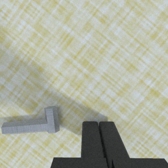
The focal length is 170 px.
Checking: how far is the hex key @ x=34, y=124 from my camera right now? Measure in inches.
5.1in or so.

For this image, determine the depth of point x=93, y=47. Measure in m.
Its depth is about 0.129m.

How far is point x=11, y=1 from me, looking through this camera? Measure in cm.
Roughly 12.9cm.

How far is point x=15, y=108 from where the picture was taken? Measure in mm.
Maybe 138mm.

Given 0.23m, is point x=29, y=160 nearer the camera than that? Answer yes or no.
yes

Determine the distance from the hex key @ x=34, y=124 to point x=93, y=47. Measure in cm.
Roughly 7.2cm.

